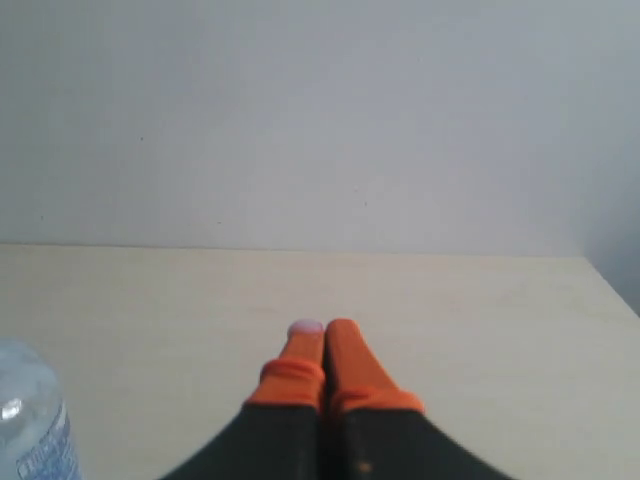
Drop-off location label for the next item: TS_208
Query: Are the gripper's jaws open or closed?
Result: The gripper's jaws are closed, or very nearly so.
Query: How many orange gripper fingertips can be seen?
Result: Two
Query: Looking down the gripper's axis, how far ahead of the tips is the spot at 29,419 (centimeters)? Reply in plain English.
Result: 11.7 cm along the approach axis.
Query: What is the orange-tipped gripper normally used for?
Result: Grasping and picking up objects
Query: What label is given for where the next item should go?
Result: TS_208
Query: the move, not forward, that aims the claw at the spot at 29,419 (centimeters)? Reply in plain English.
Result: Adjust 15.8 cm to the left and 12.3 cm down.
